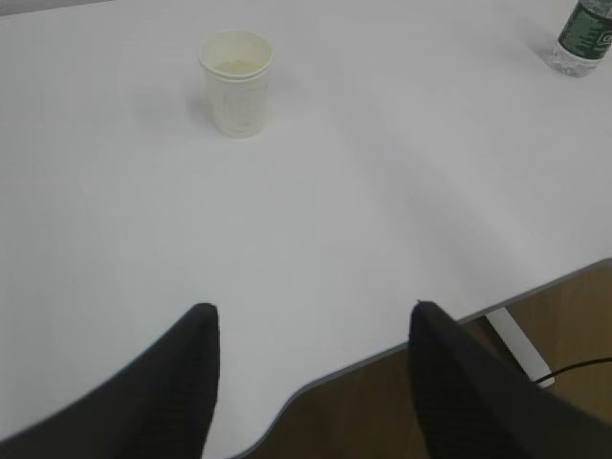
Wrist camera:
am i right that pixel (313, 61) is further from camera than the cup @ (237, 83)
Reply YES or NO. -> YES.
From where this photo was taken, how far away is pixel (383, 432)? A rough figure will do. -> 93 cm.
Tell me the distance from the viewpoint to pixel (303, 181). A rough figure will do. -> 47 cm.
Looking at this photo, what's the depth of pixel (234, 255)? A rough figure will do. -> 41 cm.
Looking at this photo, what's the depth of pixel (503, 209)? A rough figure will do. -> 47 cm.
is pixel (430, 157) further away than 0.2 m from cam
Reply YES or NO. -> YES.
